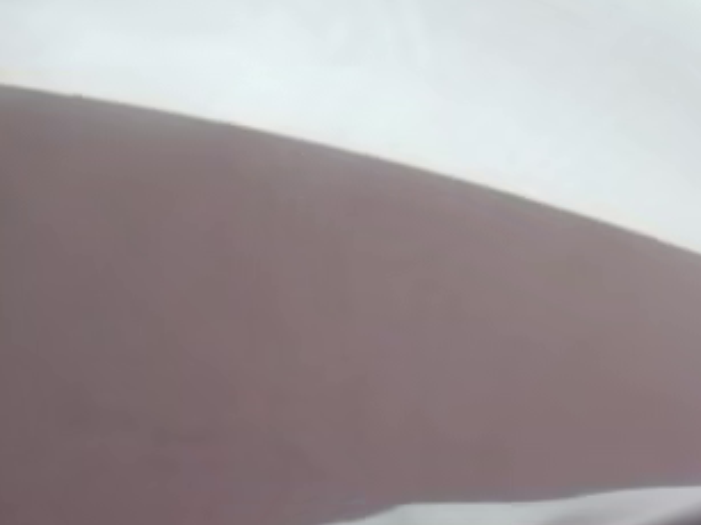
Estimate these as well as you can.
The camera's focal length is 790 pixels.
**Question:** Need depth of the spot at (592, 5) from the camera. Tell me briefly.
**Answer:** The distance between the lens and the spot at (592, 5) is 46.3 cm.

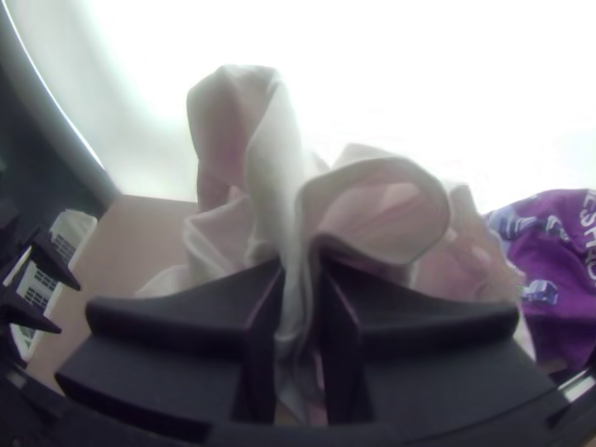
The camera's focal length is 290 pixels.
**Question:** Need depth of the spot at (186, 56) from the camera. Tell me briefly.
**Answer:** The distance between the lens and the spot at (186, 56) is 43.4 cm.

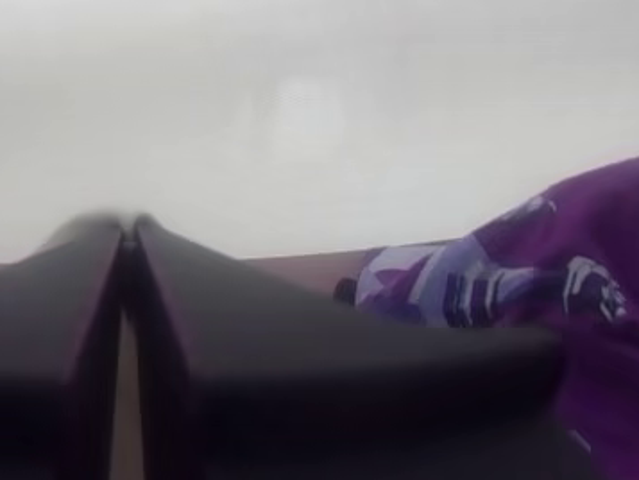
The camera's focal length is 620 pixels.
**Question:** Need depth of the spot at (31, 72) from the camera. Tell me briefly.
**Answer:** The distance between the lens and the spot at (31, 72) is 41.8 cm.

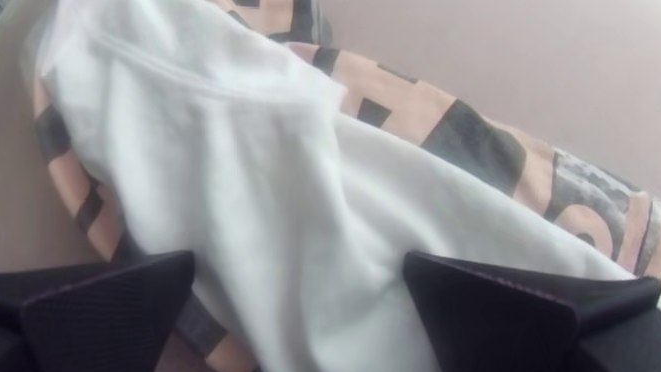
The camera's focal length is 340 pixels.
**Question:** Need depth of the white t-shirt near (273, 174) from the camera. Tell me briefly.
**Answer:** The distance between the lens and the white t-shirt near (273, 174) is 9.4 cm.

